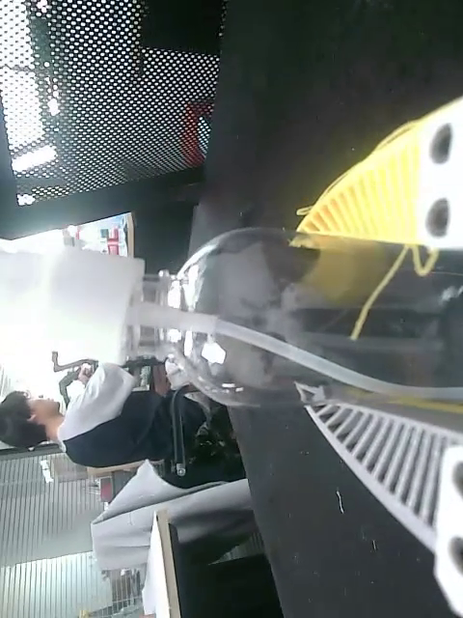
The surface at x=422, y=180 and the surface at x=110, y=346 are 6.6 cm apart.
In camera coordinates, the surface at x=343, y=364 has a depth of 9.5 cm.
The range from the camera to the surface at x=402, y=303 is 9.7 cm.
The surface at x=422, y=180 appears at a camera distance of 8.0 cm.
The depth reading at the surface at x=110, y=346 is 8.6 cm.
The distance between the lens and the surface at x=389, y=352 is 9.7 cm.
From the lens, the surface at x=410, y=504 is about 8.4 cm away.
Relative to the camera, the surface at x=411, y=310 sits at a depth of 9.7 cm.
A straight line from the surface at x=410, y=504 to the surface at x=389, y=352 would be 3.1 cm long.
